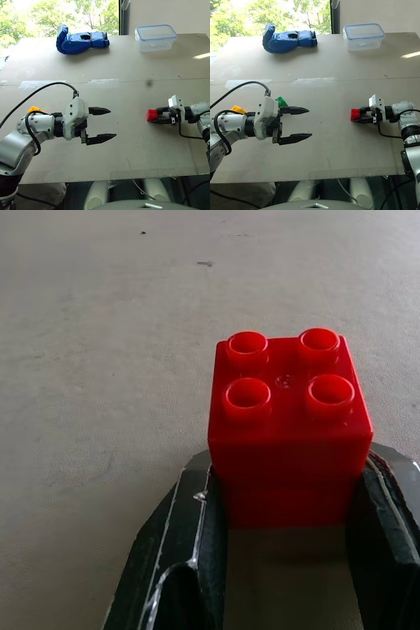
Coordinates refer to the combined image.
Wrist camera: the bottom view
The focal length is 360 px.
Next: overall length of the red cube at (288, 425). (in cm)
around 4.5 centimeters

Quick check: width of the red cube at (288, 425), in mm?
around 31 millimeters

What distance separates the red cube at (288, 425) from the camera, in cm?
around 6.8 centimeters

